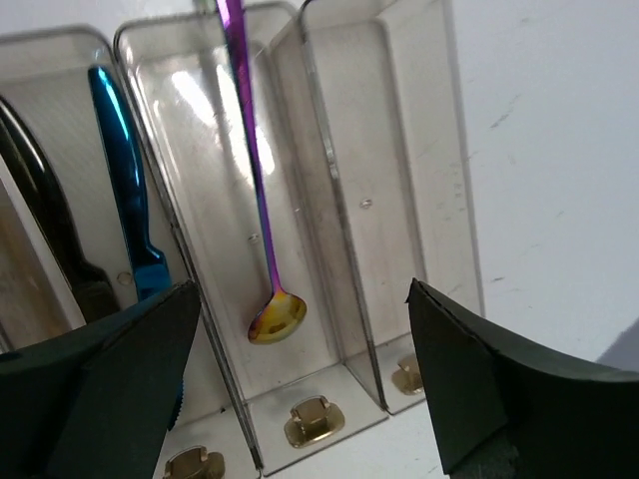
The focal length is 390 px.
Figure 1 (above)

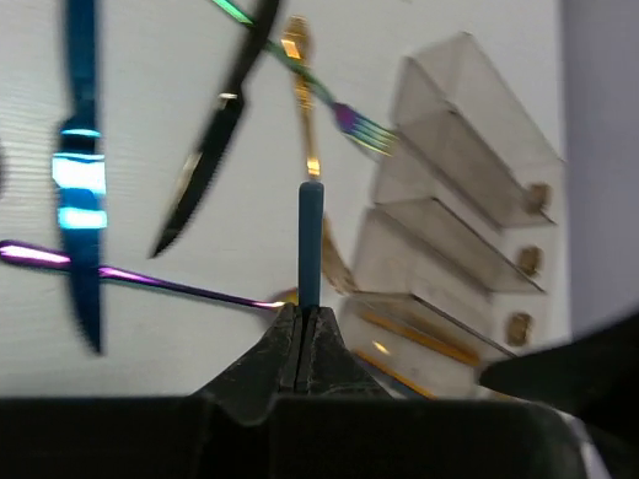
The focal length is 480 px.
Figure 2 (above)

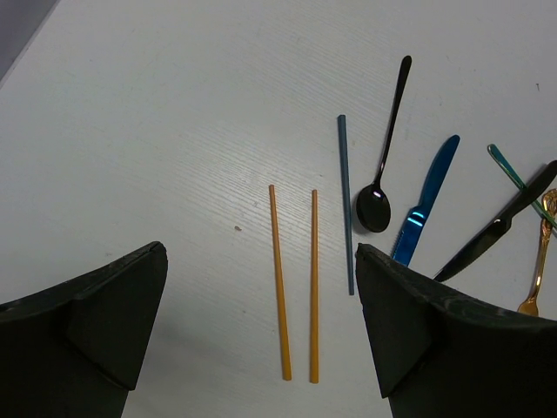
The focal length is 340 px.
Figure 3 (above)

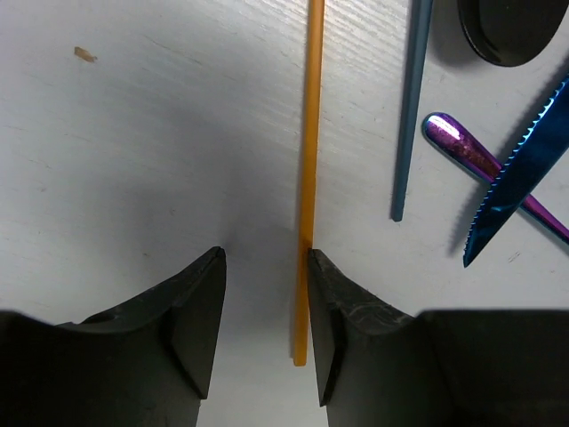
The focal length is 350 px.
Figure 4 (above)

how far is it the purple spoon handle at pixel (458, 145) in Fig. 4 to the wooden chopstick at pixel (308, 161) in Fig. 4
My estimate is 5.8 cm.
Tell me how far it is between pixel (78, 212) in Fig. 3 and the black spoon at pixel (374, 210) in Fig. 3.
28.1 cm or so.
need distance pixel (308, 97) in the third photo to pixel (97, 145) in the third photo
My estimate is 21.4 cm.
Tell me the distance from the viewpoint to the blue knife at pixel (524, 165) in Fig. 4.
Around 13.6 cm.
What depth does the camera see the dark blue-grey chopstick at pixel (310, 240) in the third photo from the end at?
Around 13.8 cm.
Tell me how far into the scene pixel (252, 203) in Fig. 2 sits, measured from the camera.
Maybe 32.2 cm.
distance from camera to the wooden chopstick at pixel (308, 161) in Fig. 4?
It's 13.6 cm away.
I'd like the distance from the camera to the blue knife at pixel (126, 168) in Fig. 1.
It's 21.2 cm away.
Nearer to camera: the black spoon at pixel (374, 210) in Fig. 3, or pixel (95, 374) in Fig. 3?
Pretty sure it's pixel (95, 374) in Fig. 3.
